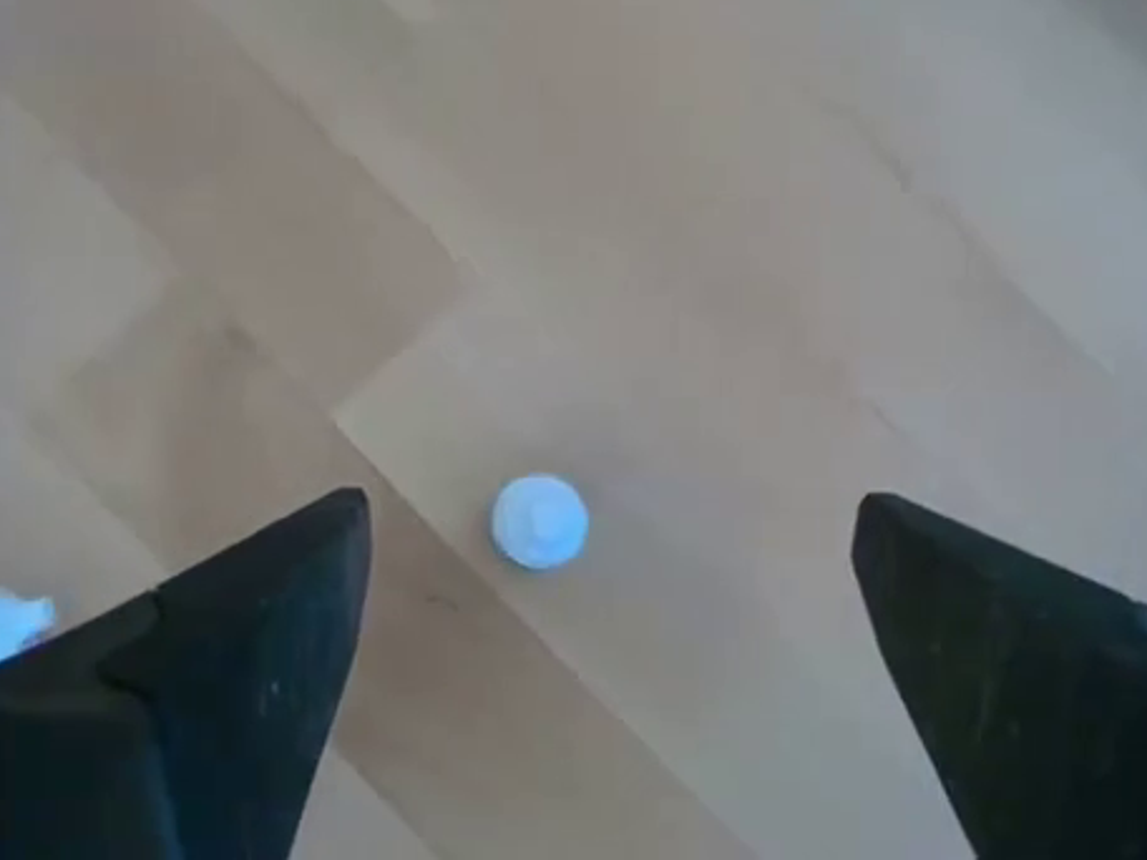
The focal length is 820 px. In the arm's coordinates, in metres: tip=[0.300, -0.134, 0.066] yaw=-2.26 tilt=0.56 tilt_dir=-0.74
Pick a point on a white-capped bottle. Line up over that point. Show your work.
White-capped bottle: at (539, 521)
Spot straight below the gripper: (574, 555)
Error right in the picture ≈ -0.009 m
Error up in the picture ≈ 0.005 m
Picture right, in the arm's axes = (cos(yaw), sin(yaw)) = (cos(-2.26), sin(-2.26)) = (-0.636, -0.772)
Picture up, in the arm's axes = (-sin(yaw), cos(yaw)) = (0.772, -0.636)
Move = error right × picture right + error up × picture up = -0.009 × (-0.636, -0.772) + 0.005 × (0.772, -0.636) = (0.010, 0.004) m
New position = tip + move = (0.300, -0.134) + (0.010, 0.004) = (0.310, -0.130) m
Length of the move = √(0.010² + 0.004²) = 0.011 m
Lined up before the move (within 0.02 m)? 0.011 < 0.02, so yes
